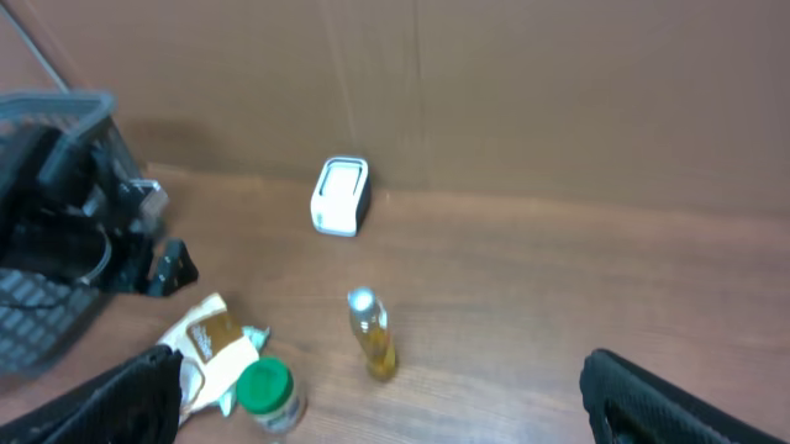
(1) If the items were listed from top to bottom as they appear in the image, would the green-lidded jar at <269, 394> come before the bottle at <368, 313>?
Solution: No.
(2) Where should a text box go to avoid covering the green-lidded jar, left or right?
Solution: Right.
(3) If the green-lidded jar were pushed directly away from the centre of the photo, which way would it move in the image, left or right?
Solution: Left.
